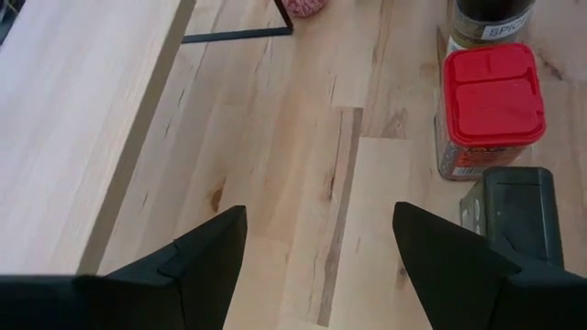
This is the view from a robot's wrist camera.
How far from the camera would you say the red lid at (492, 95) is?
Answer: Looks like 17.1 centimetres.
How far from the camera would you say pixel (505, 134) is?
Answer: Looks like 16.3 centimetres.
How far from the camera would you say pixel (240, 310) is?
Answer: Looks like 26.3 centimetres.
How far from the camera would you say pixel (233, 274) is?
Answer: Looks like 9.1 centimetres.
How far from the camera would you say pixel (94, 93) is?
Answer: Looks like 19.3 centimetres.
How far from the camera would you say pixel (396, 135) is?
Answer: Looks like 26.7 centimetres.
